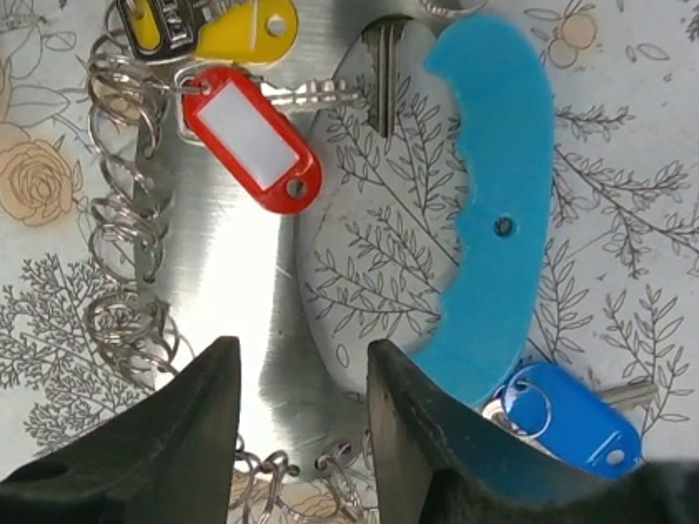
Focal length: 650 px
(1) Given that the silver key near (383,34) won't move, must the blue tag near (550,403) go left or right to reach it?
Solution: Left
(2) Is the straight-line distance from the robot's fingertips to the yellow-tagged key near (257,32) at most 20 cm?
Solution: Yes
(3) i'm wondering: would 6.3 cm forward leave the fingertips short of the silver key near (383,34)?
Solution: Yes
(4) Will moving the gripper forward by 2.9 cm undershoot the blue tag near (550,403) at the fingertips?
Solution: No
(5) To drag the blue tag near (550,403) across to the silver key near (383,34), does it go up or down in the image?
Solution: Up
